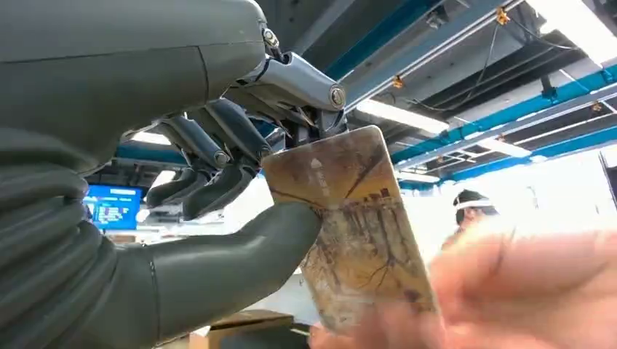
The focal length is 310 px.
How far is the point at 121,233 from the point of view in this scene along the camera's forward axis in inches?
225.35
